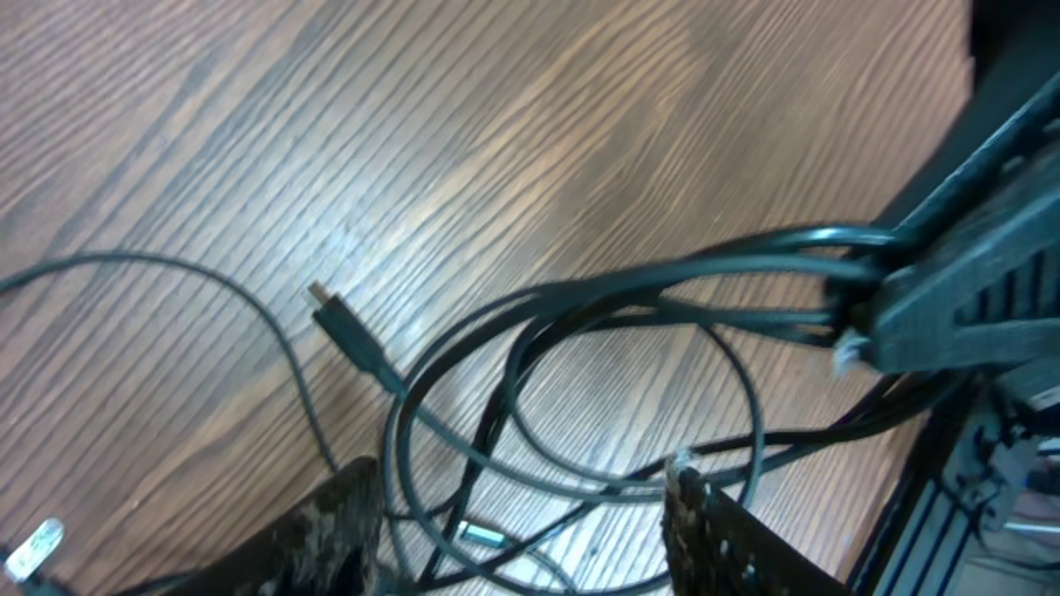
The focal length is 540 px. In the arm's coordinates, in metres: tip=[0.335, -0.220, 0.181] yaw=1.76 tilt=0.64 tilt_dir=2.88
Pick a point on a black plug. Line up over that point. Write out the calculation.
Black plug: pixel (337, 320)
Going straight down, the gripper lands at: (416, 402)
Offset right in the image ~ -0.040 m
Offset up in the image ~ 0.040 m
Image right, in the arm's axes = (cos(yaw), sin(yaw)) = (cos(1.76), sin(1.76)) = (-0.188, 0.982)
Image up, in the arm's axes = (-sin(yaw), cos(yaw)) = (-0.982, -0.188)
Move = offset right * image right + offset up * image up = -0.040 * (-0.188, 0.982) + 0.040 * (-0.982, -0.188) = (-0.032, -0.047) m
New position = tip + move = (0.335, -0.220) + (-0.032, -0.047) = (0.303, -0.267) m
Length of the move = sqrt((-0.032)**2 + (-0.047)**2) = 0.057 m
Already lined up (within 0.02 m)? 0.057 >= 0.02, so no
